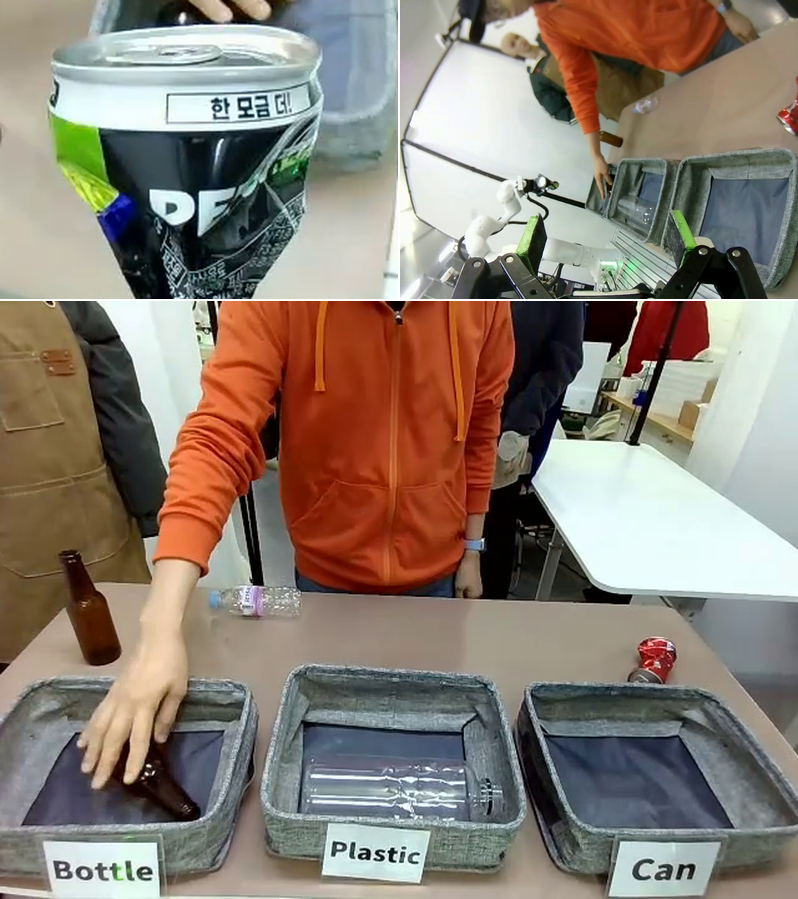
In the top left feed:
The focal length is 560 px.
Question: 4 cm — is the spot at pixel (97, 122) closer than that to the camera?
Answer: No.

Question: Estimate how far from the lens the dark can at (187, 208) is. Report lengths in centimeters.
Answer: About 9.3 cm.

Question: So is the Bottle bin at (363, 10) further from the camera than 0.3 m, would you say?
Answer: Yes.

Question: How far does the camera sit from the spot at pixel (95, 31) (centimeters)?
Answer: About 41.3 cm.

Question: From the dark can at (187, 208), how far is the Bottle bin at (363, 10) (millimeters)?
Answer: About 421 mm.

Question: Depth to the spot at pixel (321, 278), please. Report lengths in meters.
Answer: About 0.395 m.

